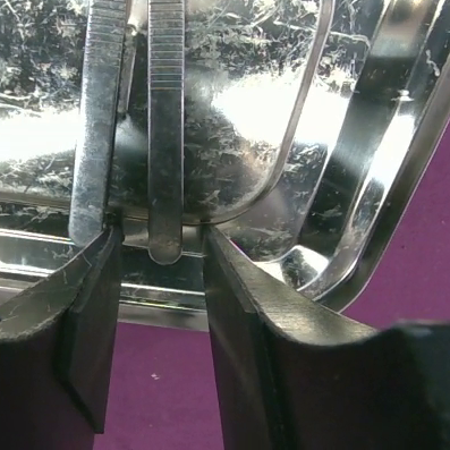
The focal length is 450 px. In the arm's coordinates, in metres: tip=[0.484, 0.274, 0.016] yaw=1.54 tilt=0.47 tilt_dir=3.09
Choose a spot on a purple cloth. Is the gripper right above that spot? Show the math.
Purple cloth: pixel (446, 268)
Spot straight below the gripper: (160, 238)
Error right in the image ≈ 0.104 m
Error up in the image ≈ -0.016 m
Image right, in the arm's axes = (cos(yaw), sin(yaw)) = (cos(1.54), sin(1.54)) = (0.031, 1.000)
Image up, in the arm's axes = (-sin(yaw), cos(yaw)) = (-1.000, 0.031)
Move = error right × image right + error up × image up = 0.104 × (0.031, 1.000) + (-0.016) × (-1.000, 0.031) = (0.019, 0.104) m
Target = tip + move = (0.484, 0.274) + (0.019, 0.104) = (0.503, 0.378) m
Distance to move = √(0.019² + 0.104²) = 0.106 m
Lined up (within 0.02 m)? 0.106 ≥ 0.02, so no
